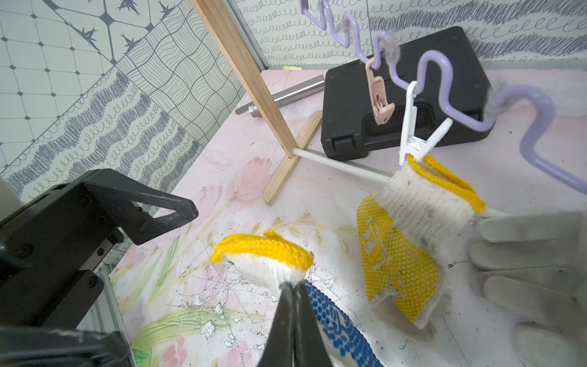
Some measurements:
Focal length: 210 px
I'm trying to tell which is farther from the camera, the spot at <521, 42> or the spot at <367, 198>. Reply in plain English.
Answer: the spot at <521, 42>
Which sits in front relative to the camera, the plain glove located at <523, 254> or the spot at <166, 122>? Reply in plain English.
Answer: It's the plain glove located at <523, 254>.
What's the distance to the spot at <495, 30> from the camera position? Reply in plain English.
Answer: Looks like 0.331m.
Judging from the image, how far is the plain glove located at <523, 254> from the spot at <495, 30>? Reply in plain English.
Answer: I'd say 0.329m.
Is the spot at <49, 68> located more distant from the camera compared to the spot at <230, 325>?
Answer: yes
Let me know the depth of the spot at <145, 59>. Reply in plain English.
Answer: Looks like 0.491m.
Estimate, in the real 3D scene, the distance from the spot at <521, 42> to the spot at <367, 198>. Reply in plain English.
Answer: Somewhere around 0.365m.
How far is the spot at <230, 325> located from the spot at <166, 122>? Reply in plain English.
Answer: I'd say 0.496m.
